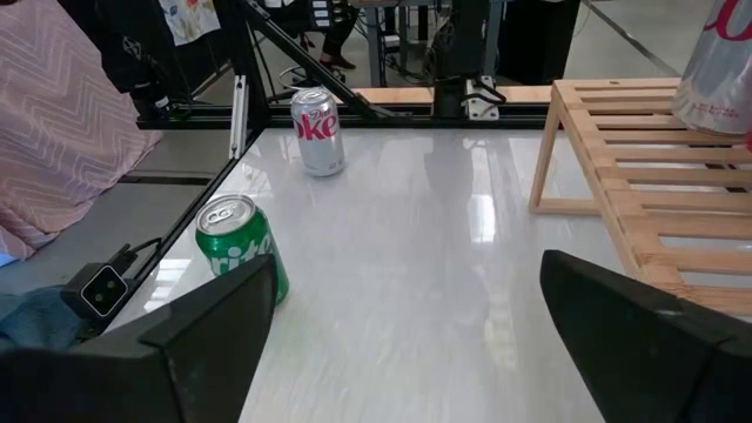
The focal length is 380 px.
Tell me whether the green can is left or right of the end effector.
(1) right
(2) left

2

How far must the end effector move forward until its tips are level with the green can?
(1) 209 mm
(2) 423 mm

1

